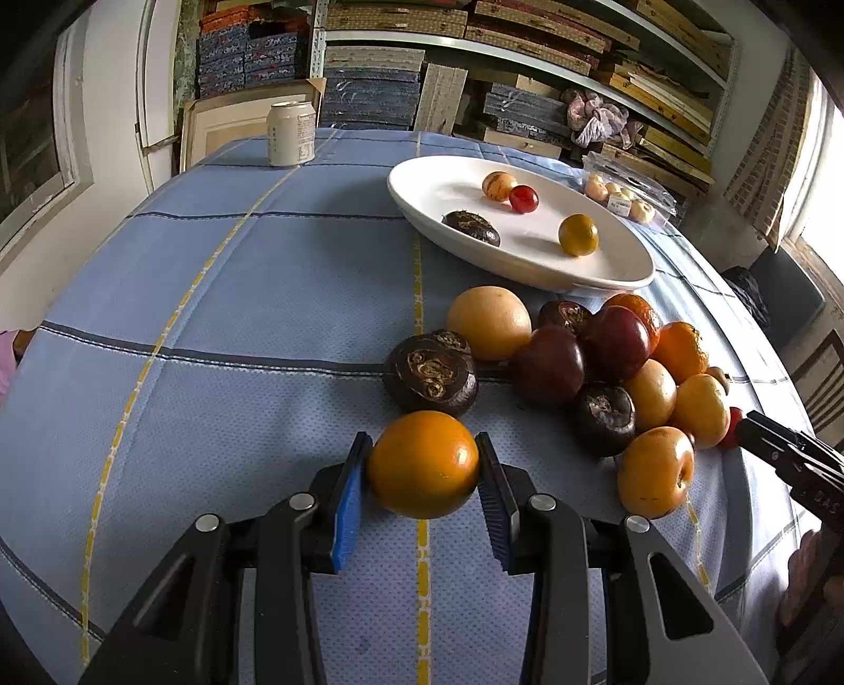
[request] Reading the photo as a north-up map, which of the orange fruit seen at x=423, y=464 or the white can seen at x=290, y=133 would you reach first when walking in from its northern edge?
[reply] The white can
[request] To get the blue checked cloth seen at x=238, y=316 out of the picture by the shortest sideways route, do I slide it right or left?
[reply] Left
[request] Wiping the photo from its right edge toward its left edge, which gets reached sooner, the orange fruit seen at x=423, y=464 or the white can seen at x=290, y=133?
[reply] The orange fruit
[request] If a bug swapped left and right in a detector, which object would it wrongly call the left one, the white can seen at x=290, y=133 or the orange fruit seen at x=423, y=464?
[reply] The orange fruit
